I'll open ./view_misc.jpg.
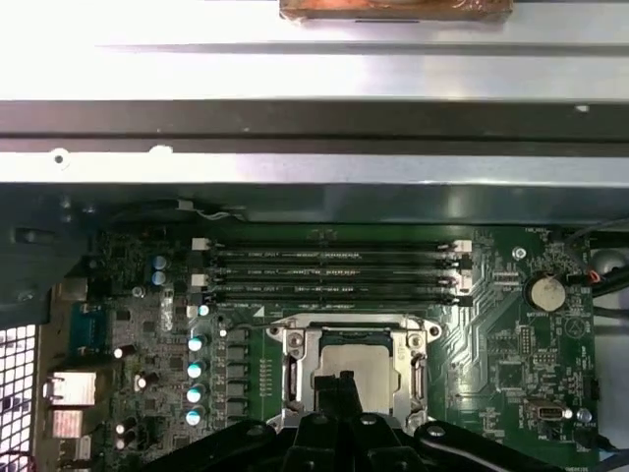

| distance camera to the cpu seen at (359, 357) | 22.0 cm. |
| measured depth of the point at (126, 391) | 22.7 cm. |
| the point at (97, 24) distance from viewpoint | 26.3 cm. |
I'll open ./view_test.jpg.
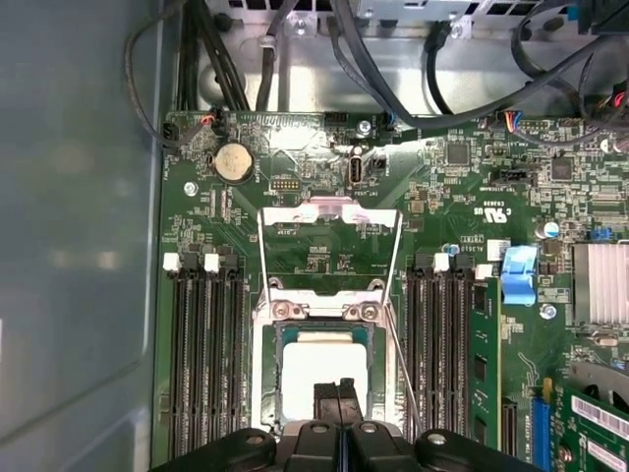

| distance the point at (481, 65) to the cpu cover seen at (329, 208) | 15.0 cm. |
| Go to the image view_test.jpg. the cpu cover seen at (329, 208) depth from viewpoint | 16.1 cm. |
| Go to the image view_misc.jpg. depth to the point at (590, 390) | 22.3 cm. |
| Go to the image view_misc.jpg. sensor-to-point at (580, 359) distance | 22.8 cm. |
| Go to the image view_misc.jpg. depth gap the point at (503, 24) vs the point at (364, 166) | 18.1 cm. |
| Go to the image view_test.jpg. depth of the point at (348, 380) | 15.3 cm. |
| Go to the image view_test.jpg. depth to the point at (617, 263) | 20.2 cm. |
